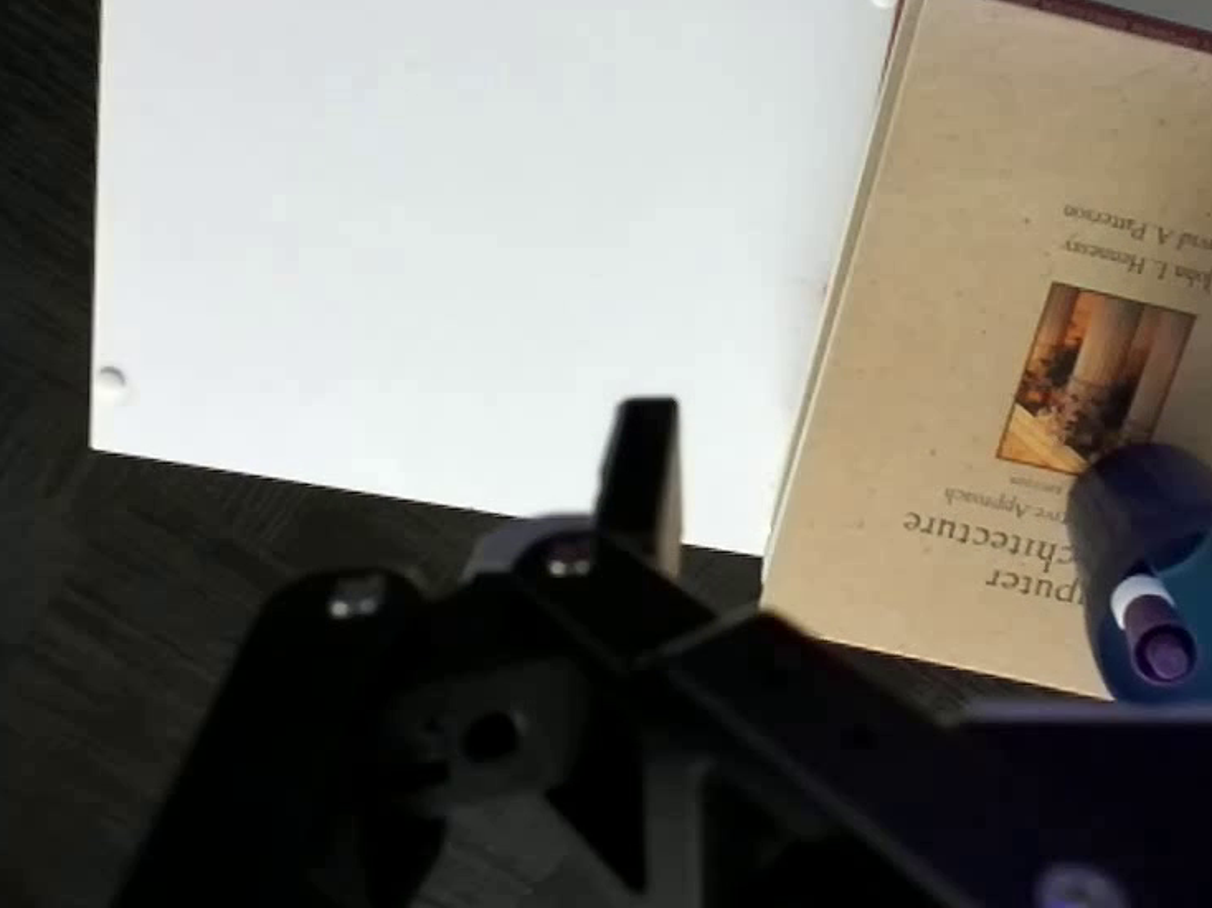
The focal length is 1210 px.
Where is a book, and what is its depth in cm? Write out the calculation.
Location: (1145, 220)
Endpoints: (1036, 683), (1195, 47)
Size in pixels = √((1195 − 1036)² + (683 − 47)²) = 656 px
Physical size ≈ 24.1 cm
Depth = focal length × physical size ÷ size in pixels = 1210 × 24.1 ÷ 656 = 44.5 cm
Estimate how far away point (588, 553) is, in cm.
11.5
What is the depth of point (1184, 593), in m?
0.38
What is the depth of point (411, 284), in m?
0.52
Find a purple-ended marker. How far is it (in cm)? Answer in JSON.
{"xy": [1145, 613], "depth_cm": 33.6}
